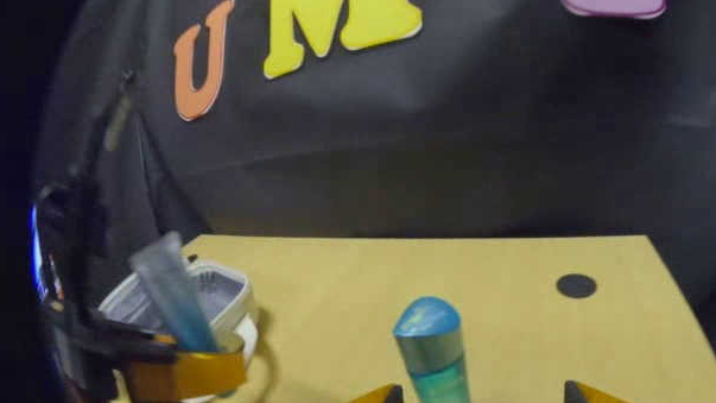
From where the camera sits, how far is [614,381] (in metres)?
0.255

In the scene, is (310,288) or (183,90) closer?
(310,288)

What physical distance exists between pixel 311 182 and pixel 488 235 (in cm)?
36.2

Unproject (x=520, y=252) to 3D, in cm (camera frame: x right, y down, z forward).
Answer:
(25.8, 9.3, 55.2)

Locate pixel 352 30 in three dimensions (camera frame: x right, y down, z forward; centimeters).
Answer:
(-3.4, -33.3, 59.4)

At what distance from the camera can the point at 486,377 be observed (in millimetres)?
322

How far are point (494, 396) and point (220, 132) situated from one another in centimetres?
83.5

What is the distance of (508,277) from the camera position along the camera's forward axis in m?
0.492

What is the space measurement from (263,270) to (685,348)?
68.4cm

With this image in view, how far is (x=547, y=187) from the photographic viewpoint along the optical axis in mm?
549

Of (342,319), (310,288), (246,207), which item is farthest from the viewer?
(246,207)

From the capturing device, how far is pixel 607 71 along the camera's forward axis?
0.438 metres

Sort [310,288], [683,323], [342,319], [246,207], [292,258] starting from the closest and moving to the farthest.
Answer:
1. [683,323]
2. [342,319]
3. [310,288]
4. [292,258]
5. [246,207]

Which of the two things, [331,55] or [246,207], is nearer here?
[331,55]

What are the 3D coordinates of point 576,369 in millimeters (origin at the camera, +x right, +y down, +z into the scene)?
(206, 193, 291)

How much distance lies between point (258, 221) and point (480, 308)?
0.613 metres

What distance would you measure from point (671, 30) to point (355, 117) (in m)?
0.551

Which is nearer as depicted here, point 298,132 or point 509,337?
point 509,337

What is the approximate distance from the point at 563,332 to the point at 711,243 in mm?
418

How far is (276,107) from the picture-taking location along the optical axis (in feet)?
2.389

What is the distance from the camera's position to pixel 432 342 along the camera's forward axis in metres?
0.203

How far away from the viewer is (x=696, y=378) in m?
0.206

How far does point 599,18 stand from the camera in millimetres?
410
